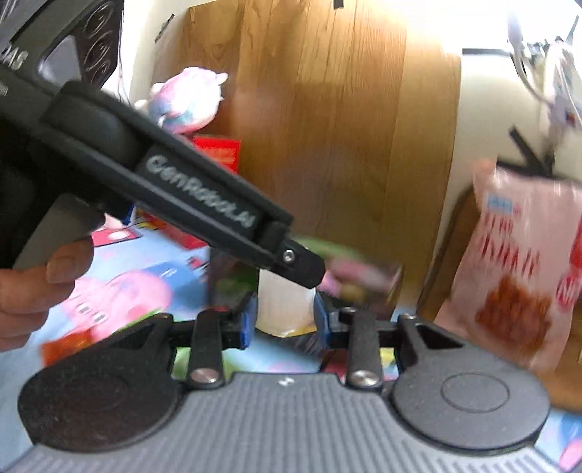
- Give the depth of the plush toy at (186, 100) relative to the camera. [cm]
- 41.6 centimeters
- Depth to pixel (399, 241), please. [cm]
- 39.4 centimeters
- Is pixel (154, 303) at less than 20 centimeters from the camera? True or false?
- False
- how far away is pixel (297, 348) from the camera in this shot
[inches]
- 10.4 inches
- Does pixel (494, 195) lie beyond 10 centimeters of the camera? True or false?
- True
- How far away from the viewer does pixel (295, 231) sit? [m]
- 0.488 meters
